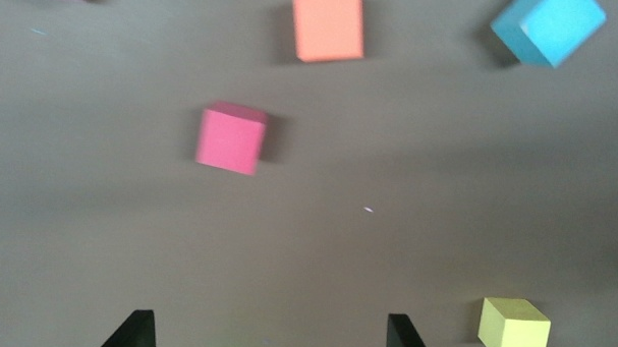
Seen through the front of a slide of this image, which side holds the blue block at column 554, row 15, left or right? Right
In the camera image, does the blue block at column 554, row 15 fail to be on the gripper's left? Yes
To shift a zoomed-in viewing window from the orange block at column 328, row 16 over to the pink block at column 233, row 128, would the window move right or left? Left
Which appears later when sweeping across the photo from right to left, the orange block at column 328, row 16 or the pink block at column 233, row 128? The pink block
